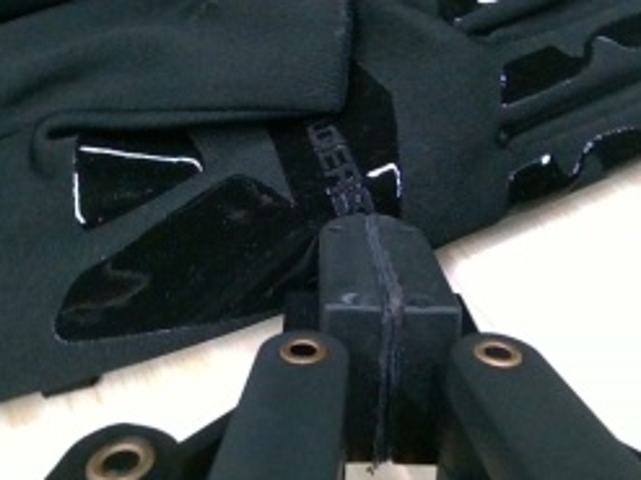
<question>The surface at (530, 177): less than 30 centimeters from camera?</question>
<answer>Yes</answer>
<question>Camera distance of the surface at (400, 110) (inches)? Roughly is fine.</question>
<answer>4</answer>
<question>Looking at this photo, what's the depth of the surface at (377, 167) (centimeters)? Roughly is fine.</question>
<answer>11</answer>
